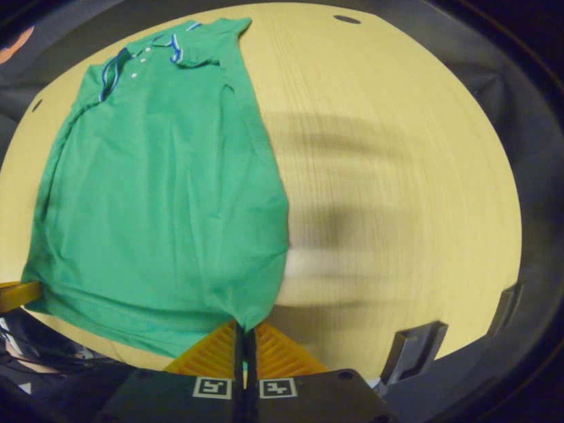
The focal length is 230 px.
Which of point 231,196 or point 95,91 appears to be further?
point 95,91

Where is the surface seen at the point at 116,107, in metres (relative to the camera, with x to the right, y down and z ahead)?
(-0.208, -0.166, 0.193)

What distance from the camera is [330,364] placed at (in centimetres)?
15.3

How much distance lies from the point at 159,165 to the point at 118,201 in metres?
0.06

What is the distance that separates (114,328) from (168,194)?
7.06 inches

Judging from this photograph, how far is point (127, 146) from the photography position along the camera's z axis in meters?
0.18

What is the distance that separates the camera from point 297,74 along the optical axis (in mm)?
202

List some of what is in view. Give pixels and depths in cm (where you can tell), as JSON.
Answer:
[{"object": "shirt", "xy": [162, 198], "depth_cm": 17.2}, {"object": "dark bracket", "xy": [412, 348]}]

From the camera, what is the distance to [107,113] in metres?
0.19

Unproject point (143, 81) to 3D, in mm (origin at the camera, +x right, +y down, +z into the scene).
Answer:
(-176, -211, 201)

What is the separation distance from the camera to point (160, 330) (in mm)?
149

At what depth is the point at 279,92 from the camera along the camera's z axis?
7.74 inches

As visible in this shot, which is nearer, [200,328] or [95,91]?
[200,328]

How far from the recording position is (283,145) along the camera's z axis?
18.5 centimetres

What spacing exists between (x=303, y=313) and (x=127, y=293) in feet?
0.54

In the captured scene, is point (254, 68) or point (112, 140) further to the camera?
point (254, 68)

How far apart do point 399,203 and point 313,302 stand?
0.12 metres

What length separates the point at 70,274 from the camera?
0.498ft
